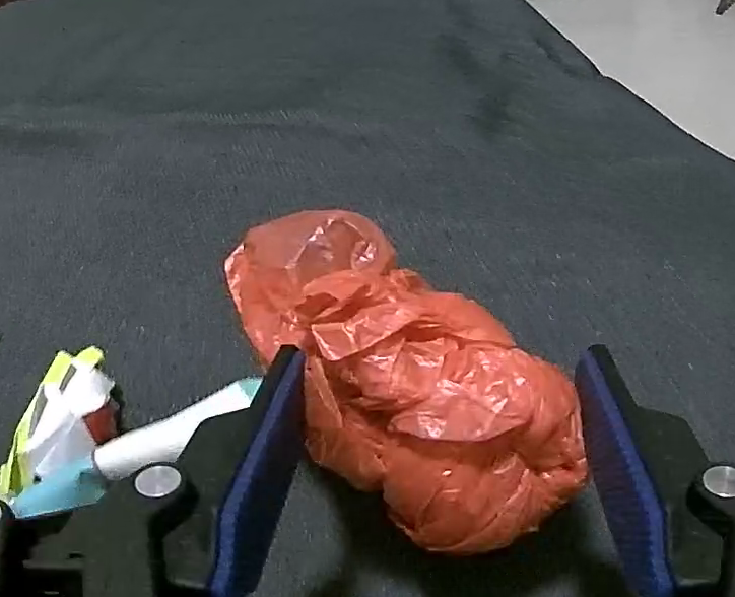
### Find the distance between the spot at pixel (722, 66) and the camera. I need it in centimetres. No need to be exact. Say it as you would aloud.
one hundred nineteen centimetres

### In this image, which is closer: the spot at pixel (356, 253) or the spot at pixel (527, 301)?
the spot at pixel (356, 253)

### Please report the distance between the lens and the spot at pixel (551, 126). I need it in centimetres. No need to be exact. Say it as you would aloud.
twenty-seven centimetres

### What's the range from the camera to the spot at pixel (316, 74)? I need it in centimetres. No need to be exact. Say it as you would aloud.
thirty-three centimetres

### camera to the spot at pixel (585, 222) distance pls
I need it in centimetres. No need to be exact. Say it as you would aloud.
twenty-one centimetres

